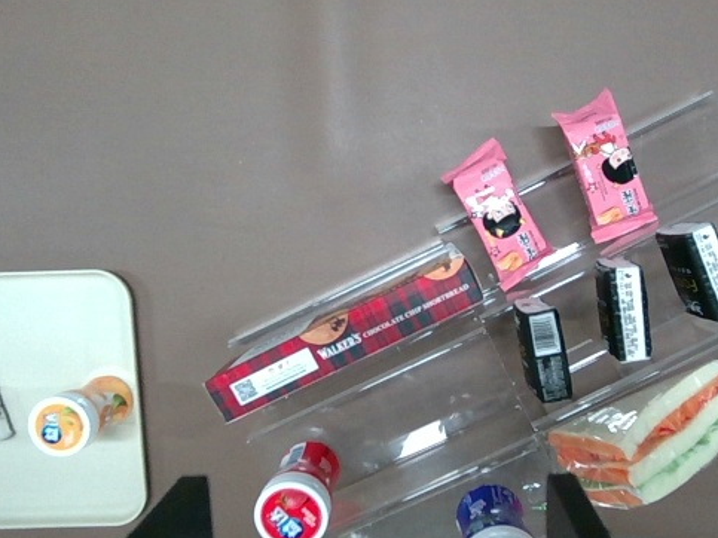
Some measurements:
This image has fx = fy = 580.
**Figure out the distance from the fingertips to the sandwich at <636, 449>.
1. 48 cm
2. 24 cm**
2.

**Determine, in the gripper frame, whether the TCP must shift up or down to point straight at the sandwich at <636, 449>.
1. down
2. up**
1.

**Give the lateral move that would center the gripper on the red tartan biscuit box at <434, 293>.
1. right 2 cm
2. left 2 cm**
1.

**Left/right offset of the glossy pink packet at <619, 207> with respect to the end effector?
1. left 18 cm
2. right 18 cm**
2.

